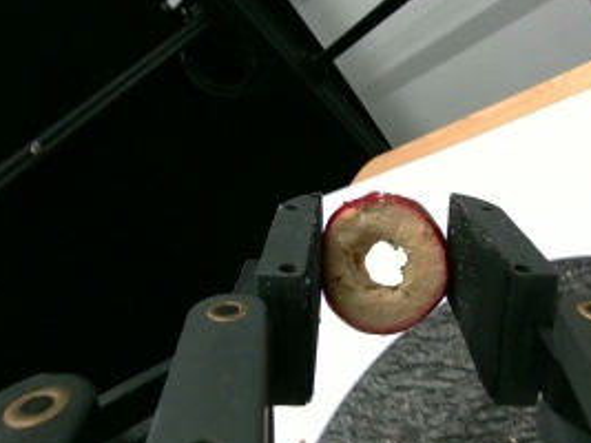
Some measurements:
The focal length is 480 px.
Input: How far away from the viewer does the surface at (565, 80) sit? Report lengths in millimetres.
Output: 396 millimetres
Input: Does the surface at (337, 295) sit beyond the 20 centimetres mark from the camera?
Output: no
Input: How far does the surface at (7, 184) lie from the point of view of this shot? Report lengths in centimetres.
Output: 109.8 centimetres
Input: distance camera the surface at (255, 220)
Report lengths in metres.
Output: 1.454 metres
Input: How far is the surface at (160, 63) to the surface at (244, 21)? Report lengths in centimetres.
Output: 26.7 centimetres
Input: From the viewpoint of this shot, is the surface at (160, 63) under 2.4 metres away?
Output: yes
